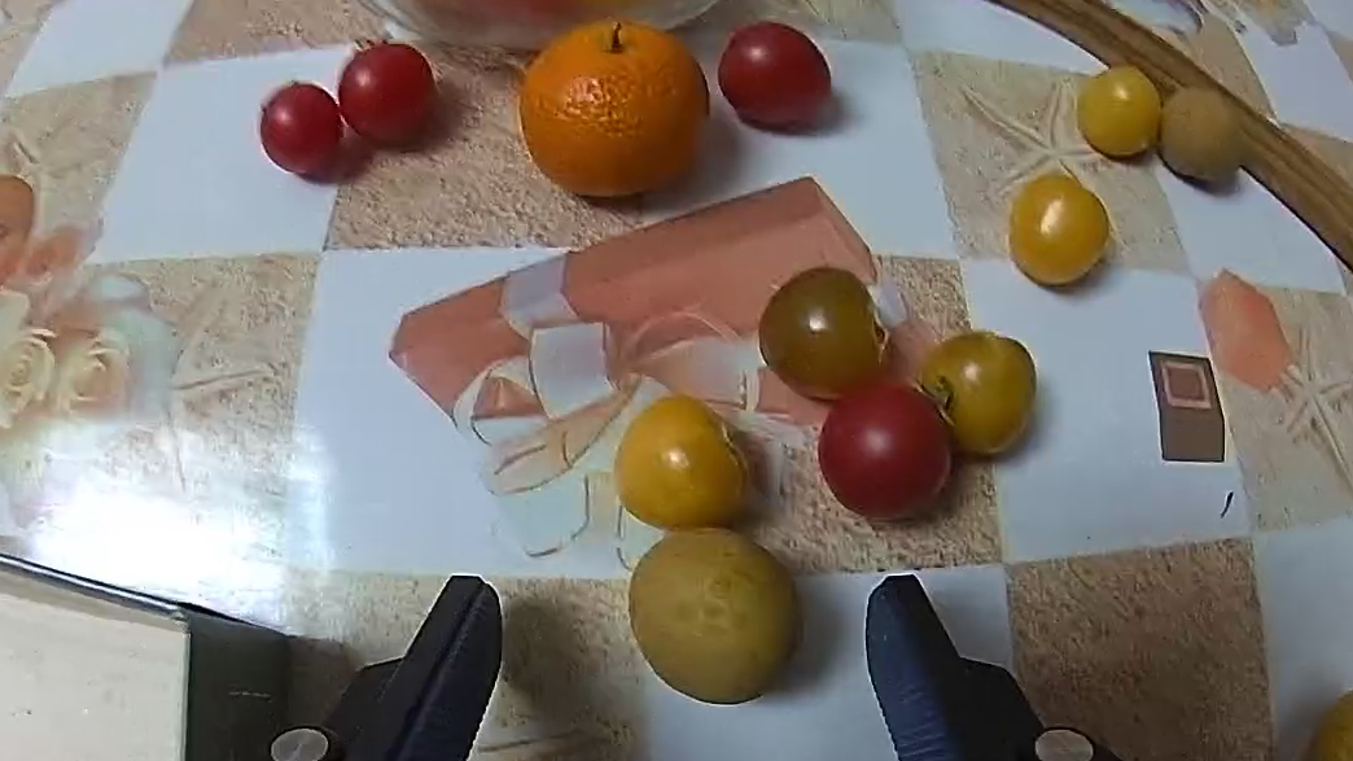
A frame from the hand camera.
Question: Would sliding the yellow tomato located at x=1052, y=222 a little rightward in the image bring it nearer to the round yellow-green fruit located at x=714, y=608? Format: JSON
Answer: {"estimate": "no"}

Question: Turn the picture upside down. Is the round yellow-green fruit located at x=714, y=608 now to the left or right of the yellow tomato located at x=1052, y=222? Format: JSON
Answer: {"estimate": "right"}

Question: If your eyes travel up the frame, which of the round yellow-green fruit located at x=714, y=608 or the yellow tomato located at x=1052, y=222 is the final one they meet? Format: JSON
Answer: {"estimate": "the yellow tomato"}

